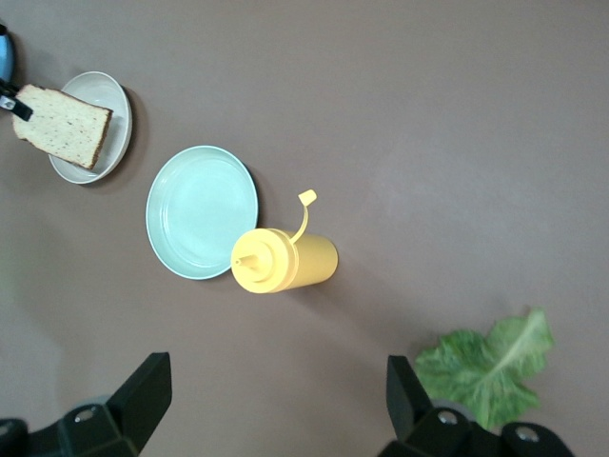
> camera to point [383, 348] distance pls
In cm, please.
46 centimeters
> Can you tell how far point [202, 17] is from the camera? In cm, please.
59 centimeters
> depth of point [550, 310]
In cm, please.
40 centimeters
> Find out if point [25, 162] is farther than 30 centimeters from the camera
yes
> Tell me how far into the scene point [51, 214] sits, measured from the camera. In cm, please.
69 centimeters
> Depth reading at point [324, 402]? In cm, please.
48 centimeters
